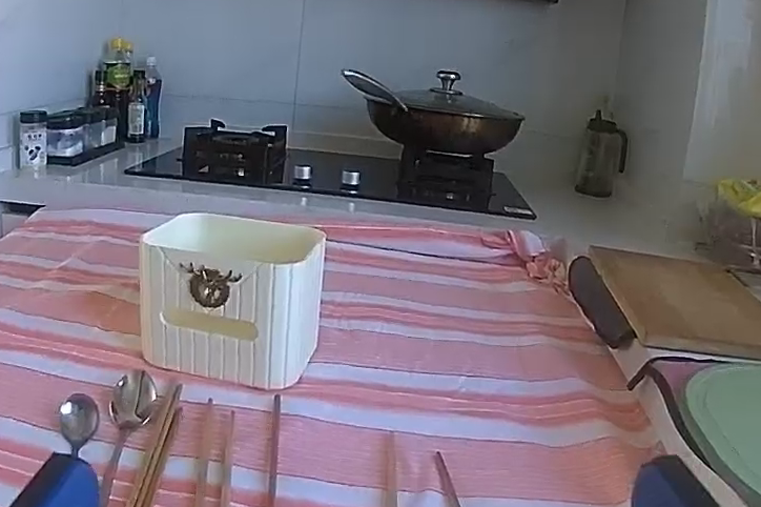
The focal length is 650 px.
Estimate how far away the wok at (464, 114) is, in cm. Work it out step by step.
Real span ≈ 30.0 cm
Edges: (366, 99), (521, 123)
Span in pixels = √((521 - 366)² + (123 - 99)²) = 157 px
Depth = focal length · real span / span in pixels = 650 · 30.0 / 157 = 124.2 cm
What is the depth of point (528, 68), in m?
1.480
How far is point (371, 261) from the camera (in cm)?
95.7
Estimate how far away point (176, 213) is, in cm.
102.6
